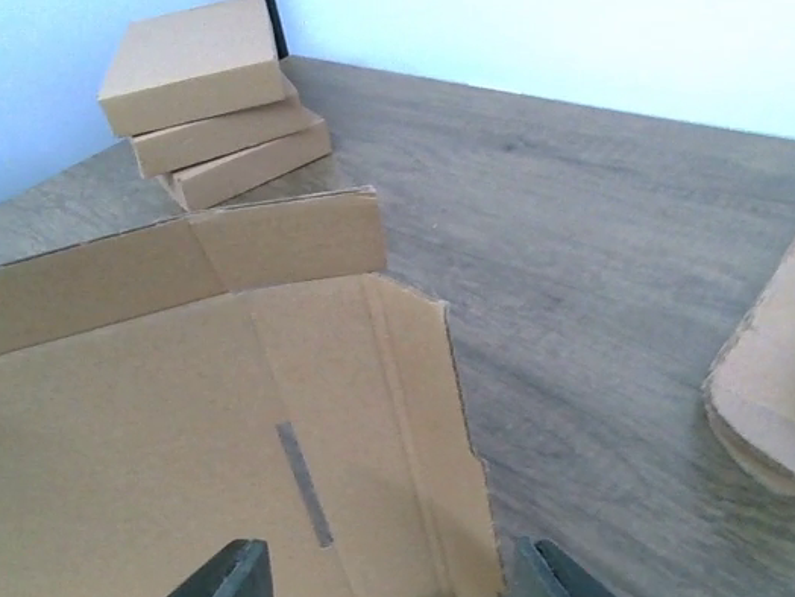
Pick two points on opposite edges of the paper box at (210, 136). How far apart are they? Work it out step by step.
Physical size ≈ 13.4 cm
Opposite edges: (138, 164), (300, 102)
Size in pixels = √((300 - 138)² + (164 - 102)²) = 173 px
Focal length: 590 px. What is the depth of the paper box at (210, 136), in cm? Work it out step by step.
Distance from the camera = focal length · physical size / size in pixels = 590 · 13.4 / 173 = 45.7 cm
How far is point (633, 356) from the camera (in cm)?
30.2
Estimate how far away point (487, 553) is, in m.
0.175
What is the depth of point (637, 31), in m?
0.477
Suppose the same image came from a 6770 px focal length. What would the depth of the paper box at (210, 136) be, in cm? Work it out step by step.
Distance from the camera = focal length · physical size / size in pixels = 6770 · 13.4 / 173 = 524.4 cm
